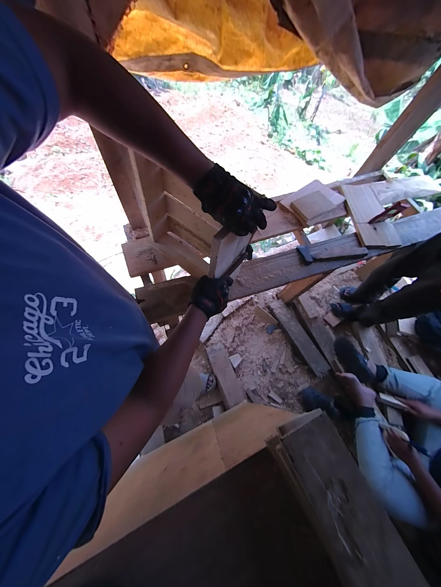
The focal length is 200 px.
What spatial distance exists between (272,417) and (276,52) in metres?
1.401

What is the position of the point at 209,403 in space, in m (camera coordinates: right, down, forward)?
(-0.070, 0.663, 1.233)

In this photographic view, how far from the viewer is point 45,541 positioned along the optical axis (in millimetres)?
184

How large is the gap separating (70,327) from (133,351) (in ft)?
0.432

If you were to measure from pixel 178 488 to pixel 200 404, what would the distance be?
85.9cm

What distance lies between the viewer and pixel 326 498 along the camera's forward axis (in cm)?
30.7

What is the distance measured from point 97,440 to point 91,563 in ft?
0.731

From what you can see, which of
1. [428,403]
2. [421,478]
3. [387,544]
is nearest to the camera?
[387,544]

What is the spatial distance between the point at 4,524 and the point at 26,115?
39.4cm

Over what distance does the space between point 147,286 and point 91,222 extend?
2088 millimetres

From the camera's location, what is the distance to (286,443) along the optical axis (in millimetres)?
336

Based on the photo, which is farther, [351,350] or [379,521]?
[351,350]

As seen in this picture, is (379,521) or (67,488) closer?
(67,488)

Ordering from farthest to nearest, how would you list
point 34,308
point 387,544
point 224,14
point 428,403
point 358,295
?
1. point 358,295
2. point 428,403
3. point 224,14
4. point 387,544
5. point 34,308

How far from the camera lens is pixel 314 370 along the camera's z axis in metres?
1.341

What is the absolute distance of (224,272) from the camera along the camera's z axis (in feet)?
1.974

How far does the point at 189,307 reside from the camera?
50.3cm

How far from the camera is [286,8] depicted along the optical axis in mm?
668

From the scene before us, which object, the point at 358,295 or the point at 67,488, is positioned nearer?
the point at 67,488

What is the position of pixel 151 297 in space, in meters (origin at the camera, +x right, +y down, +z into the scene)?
(-0.264, 0.014, 0.761)

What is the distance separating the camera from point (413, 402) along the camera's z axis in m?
1.214

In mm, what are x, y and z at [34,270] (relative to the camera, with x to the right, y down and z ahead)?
(-199, -26, 213)

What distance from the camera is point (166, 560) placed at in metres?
0.325
